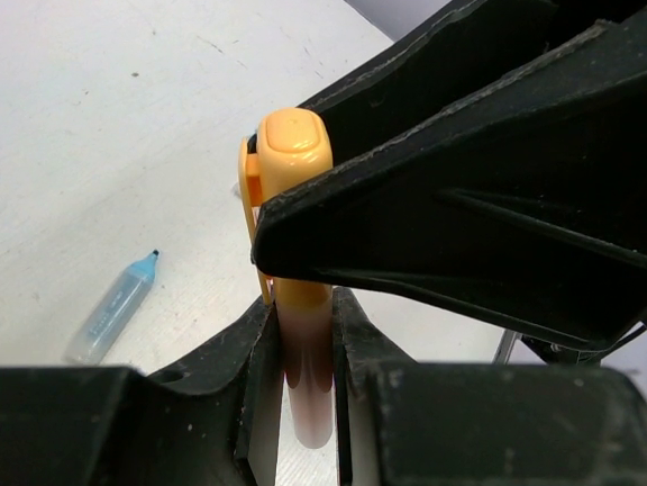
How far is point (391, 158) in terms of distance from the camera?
0.07 meters

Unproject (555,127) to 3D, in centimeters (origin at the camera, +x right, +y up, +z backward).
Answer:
(3.6, 1.8, -6.8)

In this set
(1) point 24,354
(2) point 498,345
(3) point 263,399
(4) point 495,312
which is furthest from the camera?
(2) point 498,345

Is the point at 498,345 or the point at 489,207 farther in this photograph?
the point at 498,345

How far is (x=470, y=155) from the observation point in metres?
0.07

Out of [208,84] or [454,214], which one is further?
[208,84]

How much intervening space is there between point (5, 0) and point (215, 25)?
0.21 meters

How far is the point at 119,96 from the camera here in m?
0.43

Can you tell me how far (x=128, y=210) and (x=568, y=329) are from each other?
0.37 meters

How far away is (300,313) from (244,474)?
0.04 meters

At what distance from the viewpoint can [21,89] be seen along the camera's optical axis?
1.300 feet

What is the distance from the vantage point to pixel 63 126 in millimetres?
395

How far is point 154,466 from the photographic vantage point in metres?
0.04

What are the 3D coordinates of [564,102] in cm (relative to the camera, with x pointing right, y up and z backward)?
(3.5, 2.0, -6.3)

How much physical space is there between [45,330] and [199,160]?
20.4 cm

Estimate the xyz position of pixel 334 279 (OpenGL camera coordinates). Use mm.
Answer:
(2, -7, -87)

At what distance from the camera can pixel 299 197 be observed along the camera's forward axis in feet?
0.27

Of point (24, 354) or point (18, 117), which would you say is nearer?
point (24, 354)

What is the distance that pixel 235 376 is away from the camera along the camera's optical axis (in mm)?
73

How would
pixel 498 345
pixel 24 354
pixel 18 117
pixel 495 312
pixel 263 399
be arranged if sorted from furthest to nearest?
pixel 498 345 > pixel 18 117 > pixel 24 354 > pixel 495 312 > pixel 263 399

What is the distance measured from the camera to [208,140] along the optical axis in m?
0.45

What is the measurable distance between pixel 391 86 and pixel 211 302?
31.1cm

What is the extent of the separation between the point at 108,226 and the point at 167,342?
11.1 centimetres
